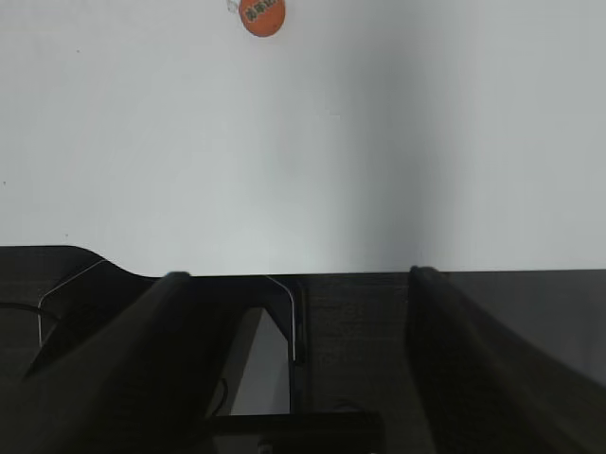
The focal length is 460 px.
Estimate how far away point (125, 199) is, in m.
0.324
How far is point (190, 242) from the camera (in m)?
0.327
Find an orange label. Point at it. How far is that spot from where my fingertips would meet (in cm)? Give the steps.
Where the fingertips would meet: pixel (300, 307), depth ≈ 12.1 cm
Orange label: pixel (263, 16), depth ≈ 29.6 cm
Ahead = object depth - fingertip depth = 29.6 - 12.1 = 17.5 cm
Right of the fingertips ≈ -2.5 cm
Down from the fingertips ≈ -14.8 cm
Straight-line distance = √(ahead² + right² + down²) = √(17.5² + (-2.5)² + (-14.8)²) = 23.1 cm
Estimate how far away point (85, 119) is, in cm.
31.9
